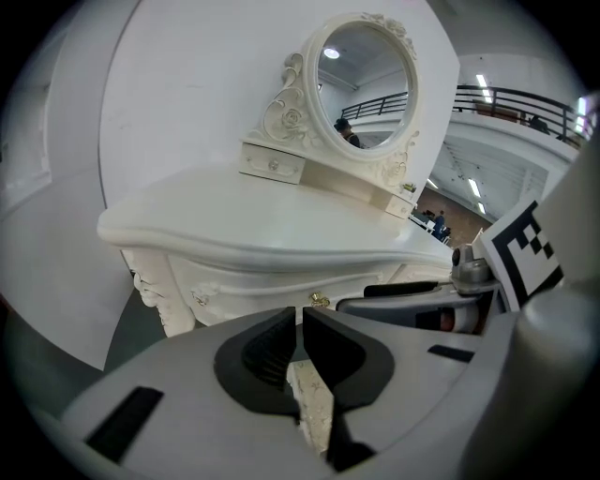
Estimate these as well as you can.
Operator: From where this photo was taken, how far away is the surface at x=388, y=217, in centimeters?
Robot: 46.9 centimeters or so.
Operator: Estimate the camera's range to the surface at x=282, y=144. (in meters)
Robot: The camera is 0.405 meters from the surface at x=282, y=144.
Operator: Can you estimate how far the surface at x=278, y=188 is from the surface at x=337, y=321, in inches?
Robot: 11.3 inches or so.
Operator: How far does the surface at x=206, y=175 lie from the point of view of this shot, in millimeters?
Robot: That's 255 millimeters.
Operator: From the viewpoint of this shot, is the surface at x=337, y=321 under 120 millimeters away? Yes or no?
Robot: Yes.
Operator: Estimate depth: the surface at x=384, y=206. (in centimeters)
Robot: Depth: 52.5 centimeters.
